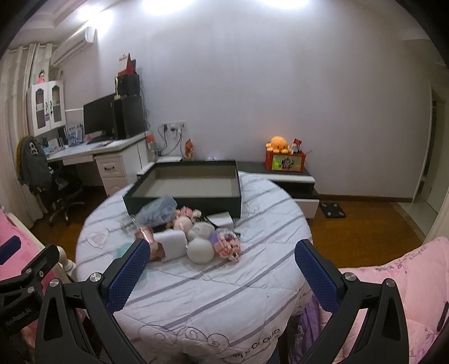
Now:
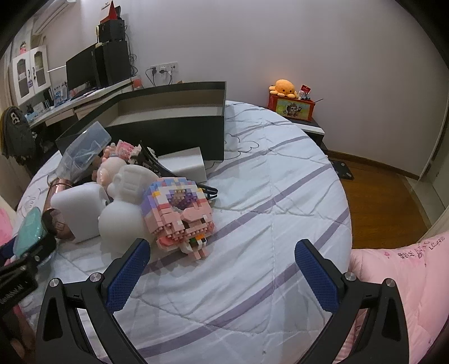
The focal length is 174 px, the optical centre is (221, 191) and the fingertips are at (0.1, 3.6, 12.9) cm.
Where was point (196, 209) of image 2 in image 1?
[234, 241]
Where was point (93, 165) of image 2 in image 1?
[170, 219]
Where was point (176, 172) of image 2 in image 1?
[219, 225]
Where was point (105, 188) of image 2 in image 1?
[186, 232]
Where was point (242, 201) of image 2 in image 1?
[252, 238]
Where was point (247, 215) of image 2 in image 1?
[255, 244]
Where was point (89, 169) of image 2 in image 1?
[167, 221]
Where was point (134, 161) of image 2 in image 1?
[196, 219]
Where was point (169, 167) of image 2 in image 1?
[215, 222]
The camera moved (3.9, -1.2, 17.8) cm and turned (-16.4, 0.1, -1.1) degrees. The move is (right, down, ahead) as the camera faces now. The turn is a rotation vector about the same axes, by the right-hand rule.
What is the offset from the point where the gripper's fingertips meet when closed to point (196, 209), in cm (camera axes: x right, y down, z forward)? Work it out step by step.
Same point in image 1: (234, 241)
Lens distortion: small
Without the rotation = (234, 241) rotated by (16.4, -0.1, 1.1) degrees = (233, 190)
Disparity in x = 233 − 196 = 37 px
Pixels from centre = 233 − 221 = 12 px
Depth = (focal length × move right − pixels from centre × move ahead) / disparity = (174 × 3.9 − 12 × 17.8) / 37 = (678.6 − 213.6) / 37 = 465 / 37 = 12.6 cm
Right of the camera = (x − centre x) × depth / focal length = (196 − 221) × 12.6 / 174 = -1.8 cm
Down from the camera = (y − centre y) × depth / focal length = (209 − 191) × 12.6 / 174 = 1.3 cm
From the fingertips = (right, down, depth) − fingertips = (-1.8, 1.3, 12.6) − (0.1, 3.6, 12.9) = (-1.9, -2.3, -0.3) cm
Would closing now pinch that exact spot? no
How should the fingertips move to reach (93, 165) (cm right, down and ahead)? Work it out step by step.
Same point in image 1: (170, 219)
Lens distortion: too large to triangulate
Depth ≈ 15.1 cm
Right of the camera ≈ -14.0 cm
Down from the camera ≈ -2.9 cm
From the fingertips = (right, down, depth) − fingertips = (-14.0, -2.9, 15.1) − (0.1, 3.6, 12.9) = (-14.1, -6.5, 2.2) cm
Would closing now pinch that exact spot? no
